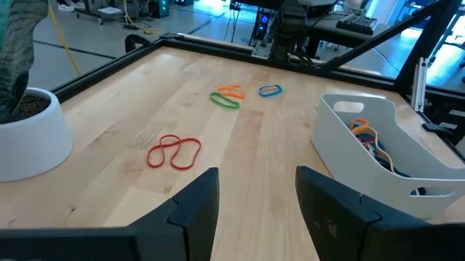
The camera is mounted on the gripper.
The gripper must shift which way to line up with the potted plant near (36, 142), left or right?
Left
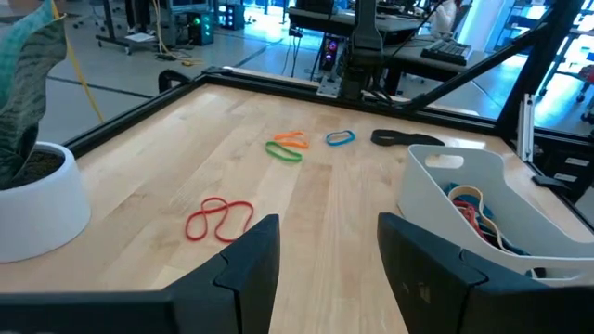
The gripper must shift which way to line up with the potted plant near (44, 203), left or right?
Left
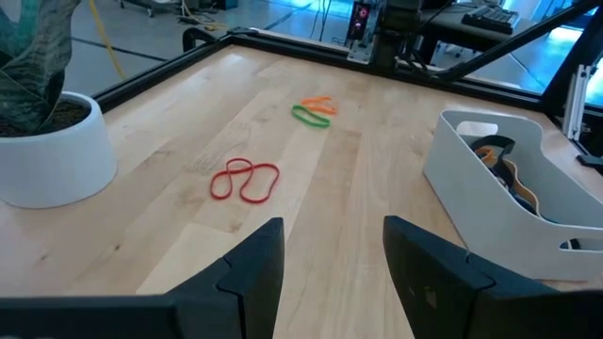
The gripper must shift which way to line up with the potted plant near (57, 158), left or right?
Left
